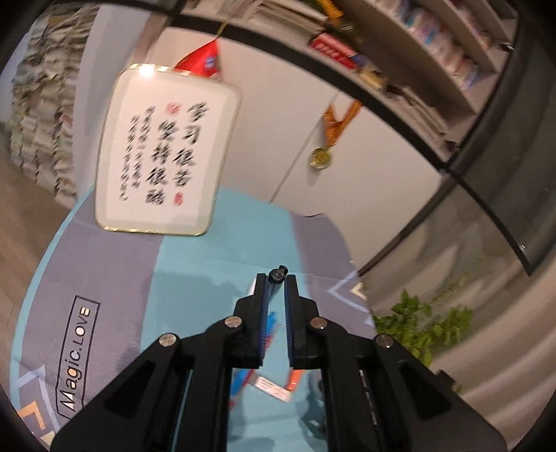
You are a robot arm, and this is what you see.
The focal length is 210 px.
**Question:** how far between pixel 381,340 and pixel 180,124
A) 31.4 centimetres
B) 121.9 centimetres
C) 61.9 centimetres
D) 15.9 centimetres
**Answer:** A

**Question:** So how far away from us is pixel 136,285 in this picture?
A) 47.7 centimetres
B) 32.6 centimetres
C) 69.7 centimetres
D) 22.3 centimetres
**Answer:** D

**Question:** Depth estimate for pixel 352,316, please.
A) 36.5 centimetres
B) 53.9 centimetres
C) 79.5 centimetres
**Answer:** A

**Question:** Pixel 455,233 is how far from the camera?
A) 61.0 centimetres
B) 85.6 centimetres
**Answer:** A

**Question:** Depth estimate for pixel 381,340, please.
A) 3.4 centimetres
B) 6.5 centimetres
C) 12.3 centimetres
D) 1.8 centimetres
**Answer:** B

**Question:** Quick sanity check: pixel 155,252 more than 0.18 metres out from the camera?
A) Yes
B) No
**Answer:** A

